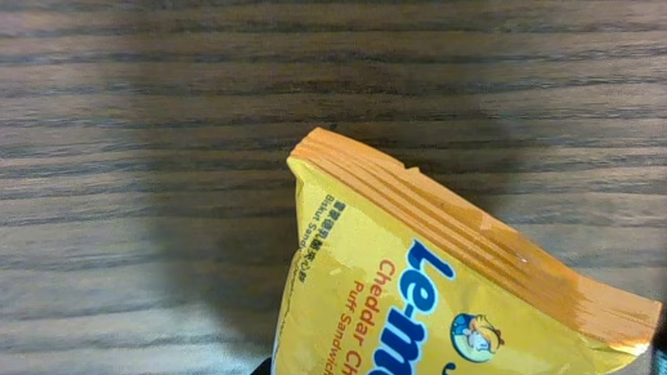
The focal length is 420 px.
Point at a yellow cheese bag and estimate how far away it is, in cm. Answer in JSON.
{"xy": [446, 329], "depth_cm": 6.1}
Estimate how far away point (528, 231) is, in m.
0.10
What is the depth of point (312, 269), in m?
0.07
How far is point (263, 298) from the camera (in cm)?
10.1
